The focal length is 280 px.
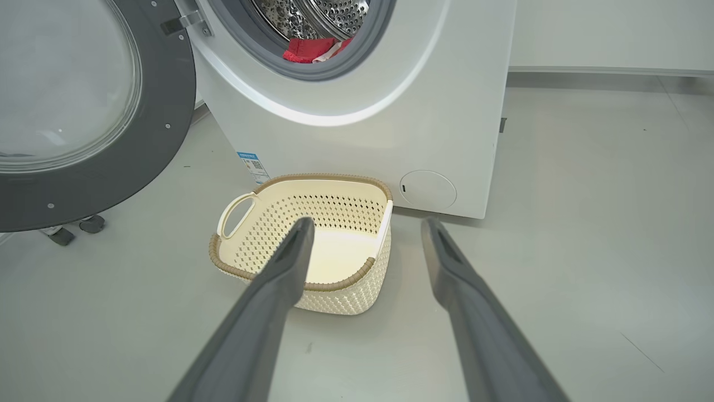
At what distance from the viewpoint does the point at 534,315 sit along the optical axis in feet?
1.255

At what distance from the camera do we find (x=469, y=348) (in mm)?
65

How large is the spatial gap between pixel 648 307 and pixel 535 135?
0.437m

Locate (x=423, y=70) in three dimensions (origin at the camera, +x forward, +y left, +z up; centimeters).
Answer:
(34.7, -8.7, 16.1)

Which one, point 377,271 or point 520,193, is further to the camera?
point 520,193

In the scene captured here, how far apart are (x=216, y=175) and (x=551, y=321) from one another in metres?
0.872

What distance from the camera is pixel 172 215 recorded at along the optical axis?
74.4 centimetres

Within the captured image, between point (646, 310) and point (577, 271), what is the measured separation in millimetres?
92

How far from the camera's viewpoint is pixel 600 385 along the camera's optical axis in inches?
12.21

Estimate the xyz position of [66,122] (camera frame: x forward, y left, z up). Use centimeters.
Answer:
(35.2, 38.3, 10.1)

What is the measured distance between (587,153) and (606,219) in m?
0.194

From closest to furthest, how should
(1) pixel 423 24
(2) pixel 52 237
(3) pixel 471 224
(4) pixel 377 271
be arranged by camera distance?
(1) pixel 423 24 < (4) pixel 377 271 < (3) pixel 471 224 < (2) pixel 52 237

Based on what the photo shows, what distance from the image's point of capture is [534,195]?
21.15 inches

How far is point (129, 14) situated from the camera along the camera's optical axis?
1.164ft

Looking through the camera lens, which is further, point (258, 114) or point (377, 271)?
point (258, 114)

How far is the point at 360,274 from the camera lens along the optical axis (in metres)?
0.338

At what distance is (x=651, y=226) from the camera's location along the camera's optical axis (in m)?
0.439
